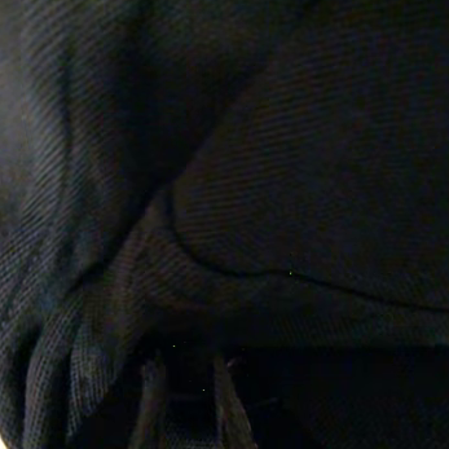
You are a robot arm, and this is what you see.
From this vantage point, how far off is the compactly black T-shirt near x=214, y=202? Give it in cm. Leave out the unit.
8.8
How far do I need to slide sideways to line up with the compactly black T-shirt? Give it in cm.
right 0.6
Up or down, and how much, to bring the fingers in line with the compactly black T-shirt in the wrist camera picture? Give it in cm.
up 3.6
